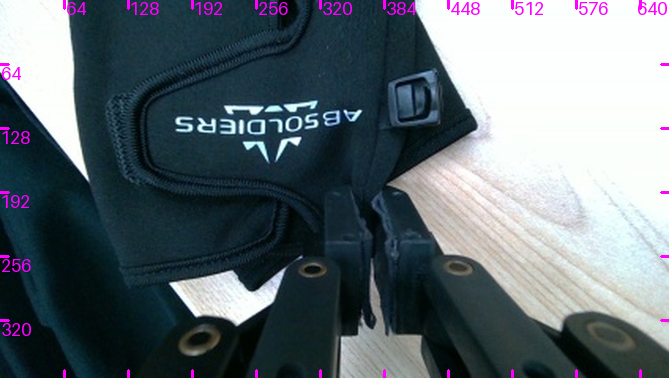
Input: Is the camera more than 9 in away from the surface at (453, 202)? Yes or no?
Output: no
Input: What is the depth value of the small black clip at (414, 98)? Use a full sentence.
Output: The distance between the lens and the small black clip at (414, 98) is 3.2 in.
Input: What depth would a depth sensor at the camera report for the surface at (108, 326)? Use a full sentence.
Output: In this image, the depth of the surface at (108, 326) is roughly 5.8 in.
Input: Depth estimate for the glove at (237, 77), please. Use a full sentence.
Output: From the look of it, the glove at (237, 77) is 3.5 in from the camera.
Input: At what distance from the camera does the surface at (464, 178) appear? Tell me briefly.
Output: The depth at the surface at (464, 178) is 4.3 in.
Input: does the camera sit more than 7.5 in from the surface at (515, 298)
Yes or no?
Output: no
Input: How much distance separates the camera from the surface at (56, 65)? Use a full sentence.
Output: From the viewpoint of this photo, the surface at (56, 65) is 5.6 in away.
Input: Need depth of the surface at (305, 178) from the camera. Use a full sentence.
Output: The camera's distance to the surface at (305, 178) comes out to 3.7 in.
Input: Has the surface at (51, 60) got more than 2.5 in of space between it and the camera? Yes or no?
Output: yes
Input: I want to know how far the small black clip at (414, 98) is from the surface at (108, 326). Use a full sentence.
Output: Taking depth into account, the small black clip at (414, 98) and the surface at (108, 326) are 6.2 in apart.
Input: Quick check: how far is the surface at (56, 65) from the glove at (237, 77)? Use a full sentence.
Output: A straight line from the surface at (56, 65) to the glove at (237, 77) would be 4.3 in long.
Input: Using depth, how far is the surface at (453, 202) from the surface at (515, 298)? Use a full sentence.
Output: distance from the surface at (453, 202) to the surface at (515, 298) is roughly 1.4 in
